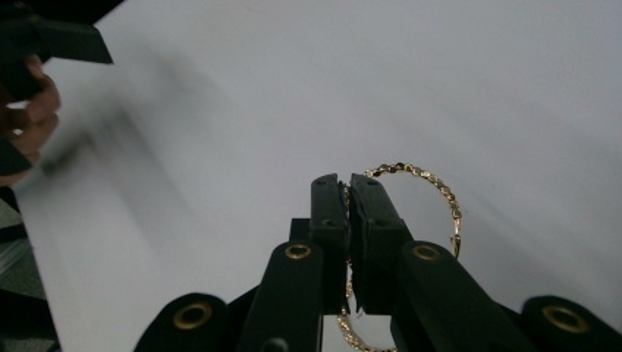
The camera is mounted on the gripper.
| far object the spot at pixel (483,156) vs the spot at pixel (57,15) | The spot at pixel (57,15). |
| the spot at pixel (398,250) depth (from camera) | 2.9 inches. |
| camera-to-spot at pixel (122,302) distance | 8.8 inches. |
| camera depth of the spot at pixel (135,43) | 13.2 inches. |
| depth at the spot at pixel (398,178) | 7.9 inches. |
